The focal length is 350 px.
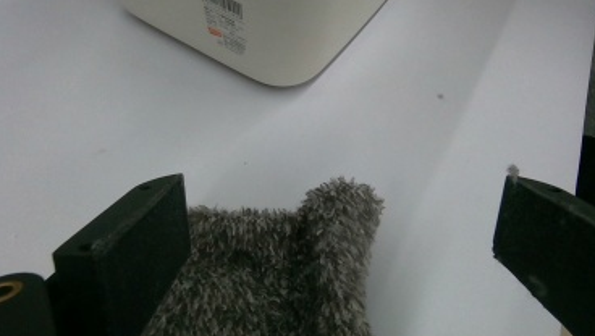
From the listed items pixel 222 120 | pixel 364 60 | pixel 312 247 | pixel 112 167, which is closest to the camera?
pixel 312 247

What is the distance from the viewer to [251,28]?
0.630 ft

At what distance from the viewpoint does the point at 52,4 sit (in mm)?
264

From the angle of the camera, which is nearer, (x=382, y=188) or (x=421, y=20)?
(x=382, y=188)

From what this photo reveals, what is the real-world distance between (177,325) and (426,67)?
0.230 metres

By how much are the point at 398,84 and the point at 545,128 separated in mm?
105

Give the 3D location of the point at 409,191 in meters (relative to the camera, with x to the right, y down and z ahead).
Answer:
(0.065, 0.014, 0.201)

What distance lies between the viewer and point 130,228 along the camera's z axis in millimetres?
70

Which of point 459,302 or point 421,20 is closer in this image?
point 459,302

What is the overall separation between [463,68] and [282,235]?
20.2 cm

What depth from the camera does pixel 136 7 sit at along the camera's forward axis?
0.239 meters

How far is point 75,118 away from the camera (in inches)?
8.43

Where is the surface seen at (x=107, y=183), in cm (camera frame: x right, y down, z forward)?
(-10.3, 0.8, 19.4)

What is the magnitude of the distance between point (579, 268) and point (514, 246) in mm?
18

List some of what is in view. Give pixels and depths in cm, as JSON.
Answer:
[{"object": "grey fuzzy cloth", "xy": [291, 294], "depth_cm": 13.4}]

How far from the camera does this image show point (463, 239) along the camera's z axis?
0.188 metres

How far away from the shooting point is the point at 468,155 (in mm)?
217

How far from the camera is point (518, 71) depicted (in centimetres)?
25.9
